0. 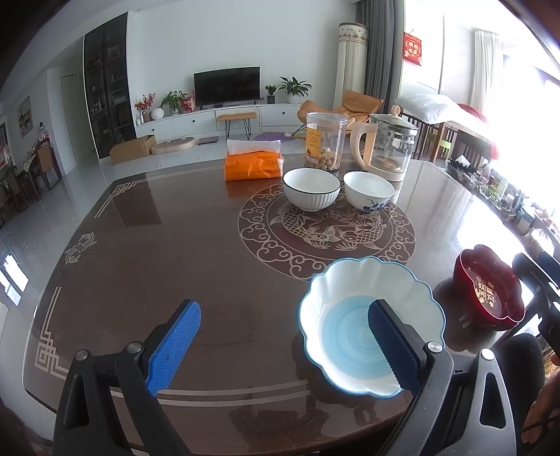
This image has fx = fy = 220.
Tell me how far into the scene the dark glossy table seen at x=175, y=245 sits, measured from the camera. Depth: 34.7 cm.
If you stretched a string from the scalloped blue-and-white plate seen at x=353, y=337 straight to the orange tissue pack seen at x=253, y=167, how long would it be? 43.5 cm or so.
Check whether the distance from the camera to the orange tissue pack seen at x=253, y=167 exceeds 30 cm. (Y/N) Y
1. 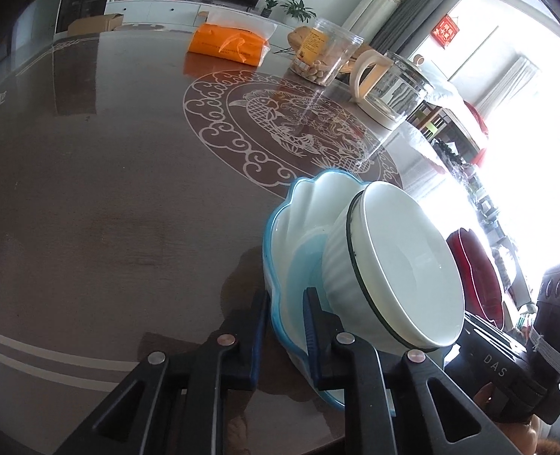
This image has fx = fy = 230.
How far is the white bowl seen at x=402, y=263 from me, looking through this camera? Looks like 14.8 cm.
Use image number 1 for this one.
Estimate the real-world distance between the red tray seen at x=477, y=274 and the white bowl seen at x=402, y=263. ~30.2 cm
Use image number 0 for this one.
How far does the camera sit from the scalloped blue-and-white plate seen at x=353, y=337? 22.8 cm or so.
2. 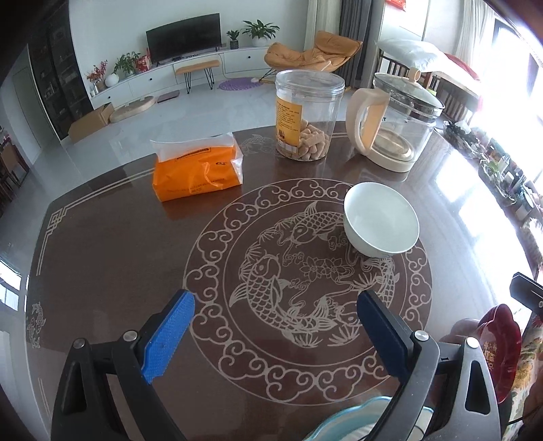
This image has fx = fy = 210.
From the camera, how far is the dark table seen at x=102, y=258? It's about 25.9 cm away.
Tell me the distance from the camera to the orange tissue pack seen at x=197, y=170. The camera is 29.4 cm from the orange tissue pack seen at x=197, y=170.
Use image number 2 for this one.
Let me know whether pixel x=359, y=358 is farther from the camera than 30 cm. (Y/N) N
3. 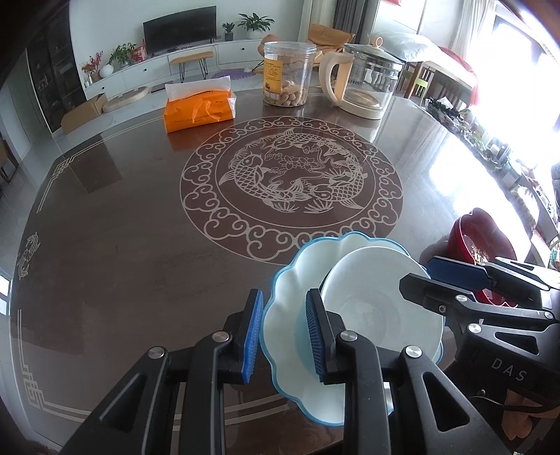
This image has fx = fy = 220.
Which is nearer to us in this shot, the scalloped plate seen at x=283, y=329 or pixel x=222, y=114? Pretty sure it's the scalloped plate seen at x=283, y=329.
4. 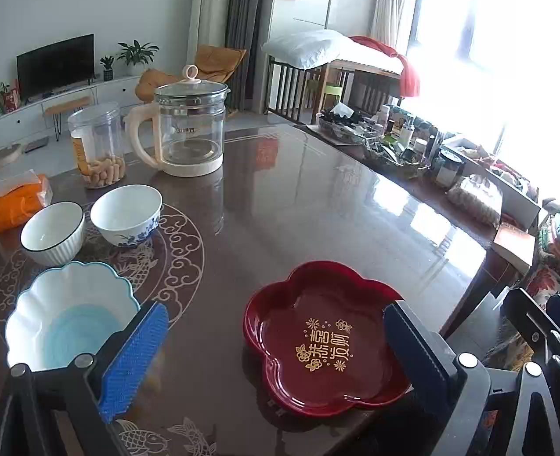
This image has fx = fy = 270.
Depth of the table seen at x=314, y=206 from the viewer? 50.4 cm, roughly.
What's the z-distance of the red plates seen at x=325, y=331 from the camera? That's 27.9 cm.
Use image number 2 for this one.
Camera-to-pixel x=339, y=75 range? I'd say 188.7 cm.
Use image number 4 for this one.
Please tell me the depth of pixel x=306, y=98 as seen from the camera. The depth is 215.2 cm.
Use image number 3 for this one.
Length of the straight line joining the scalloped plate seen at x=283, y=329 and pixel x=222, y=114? Estimated: 39.8 cm.
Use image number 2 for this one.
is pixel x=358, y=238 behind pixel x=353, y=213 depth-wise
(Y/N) N
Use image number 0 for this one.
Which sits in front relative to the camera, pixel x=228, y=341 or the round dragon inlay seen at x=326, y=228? Pixel x=228, y=341, I think.
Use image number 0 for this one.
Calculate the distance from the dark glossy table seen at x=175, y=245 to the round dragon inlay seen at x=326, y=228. About 27.4 cm apart.
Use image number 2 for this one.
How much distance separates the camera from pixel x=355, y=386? Depth: 18.3 cm.
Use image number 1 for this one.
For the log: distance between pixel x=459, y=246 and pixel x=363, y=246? Just about 24.1 cm.
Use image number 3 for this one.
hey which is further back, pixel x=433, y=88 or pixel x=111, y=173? My answer is pixel x=433, y=88.
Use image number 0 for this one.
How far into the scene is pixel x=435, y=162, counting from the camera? It's 184.7 cm away.
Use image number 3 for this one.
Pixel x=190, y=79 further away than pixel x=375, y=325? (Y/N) Y
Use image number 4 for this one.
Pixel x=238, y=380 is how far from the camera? Pixel x=238, y=380 sits about 24.4 cm away.
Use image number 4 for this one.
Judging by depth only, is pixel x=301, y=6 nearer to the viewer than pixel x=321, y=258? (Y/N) N
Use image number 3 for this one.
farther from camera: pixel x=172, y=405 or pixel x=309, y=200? The farther one is pixel x=309, y=200.
